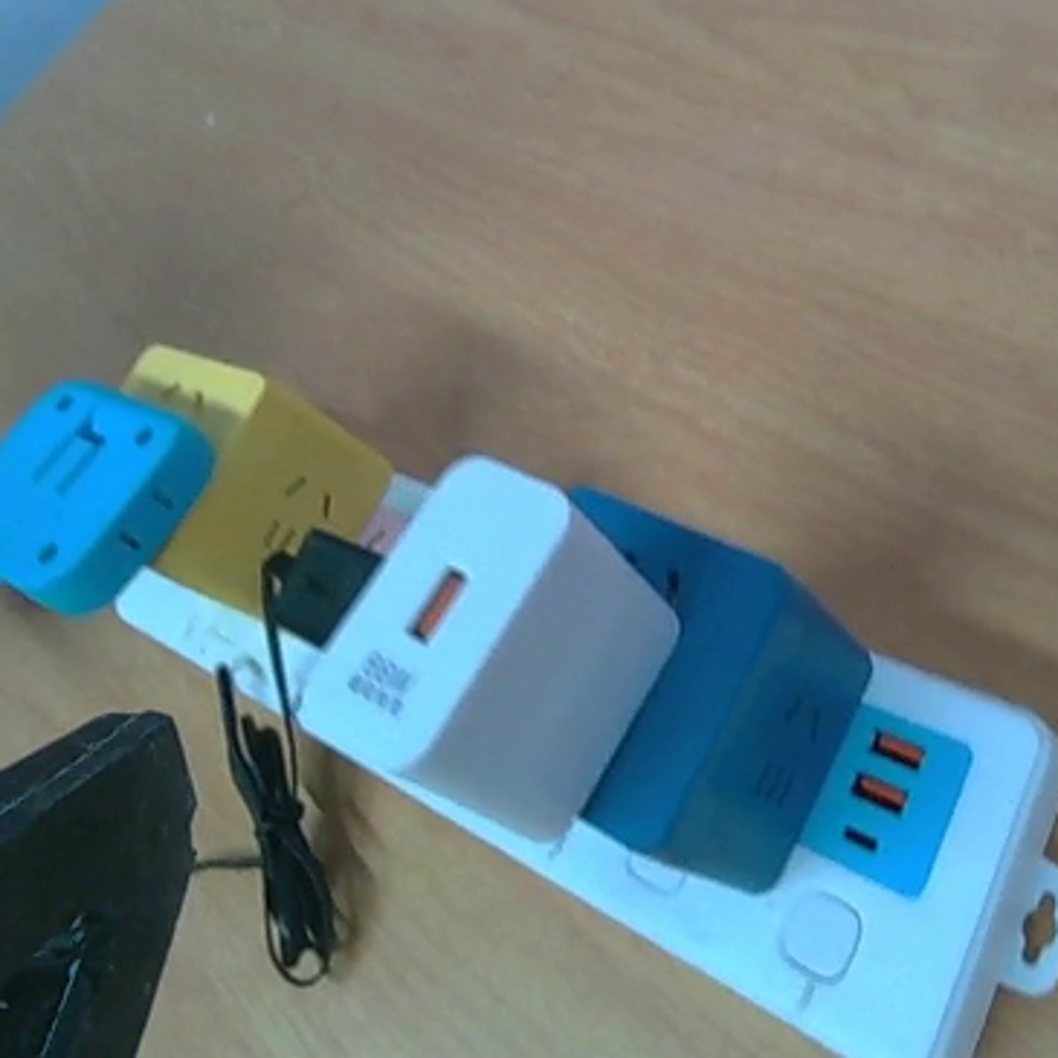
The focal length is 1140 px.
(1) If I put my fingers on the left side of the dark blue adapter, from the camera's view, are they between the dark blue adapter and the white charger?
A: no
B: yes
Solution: B
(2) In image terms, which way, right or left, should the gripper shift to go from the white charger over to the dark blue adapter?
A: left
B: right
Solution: B
